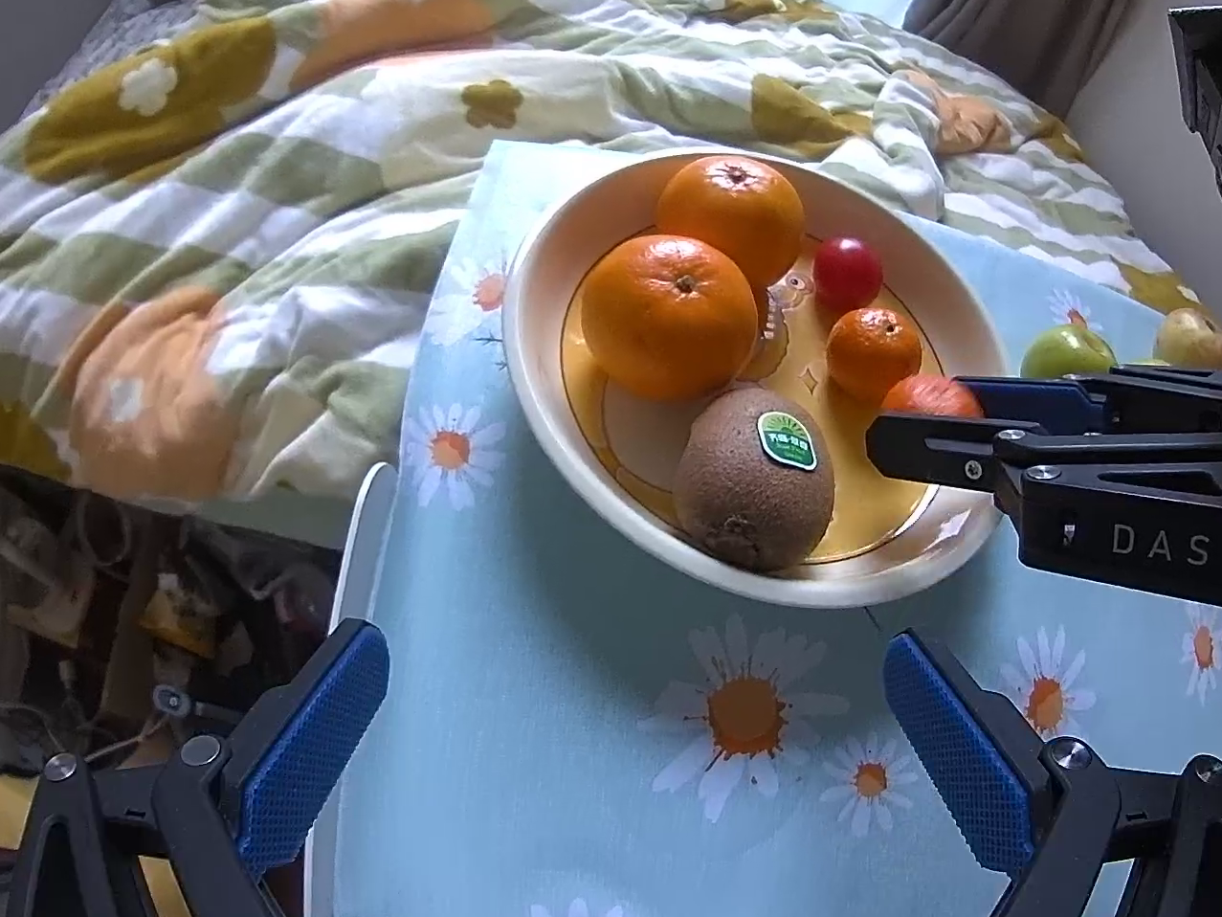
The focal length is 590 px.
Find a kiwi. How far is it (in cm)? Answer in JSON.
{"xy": [751, 508], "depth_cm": 15.2}
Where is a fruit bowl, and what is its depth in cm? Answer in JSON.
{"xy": [895, 539], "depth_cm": 19.3}
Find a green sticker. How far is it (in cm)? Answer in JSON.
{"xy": [784, 436], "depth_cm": 16.3}
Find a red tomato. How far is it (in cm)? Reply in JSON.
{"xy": [847, 271], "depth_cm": 22.4}
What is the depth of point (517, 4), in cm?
59.7
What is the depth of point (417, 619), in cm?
16.8
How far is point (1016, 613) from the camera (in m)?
0.198
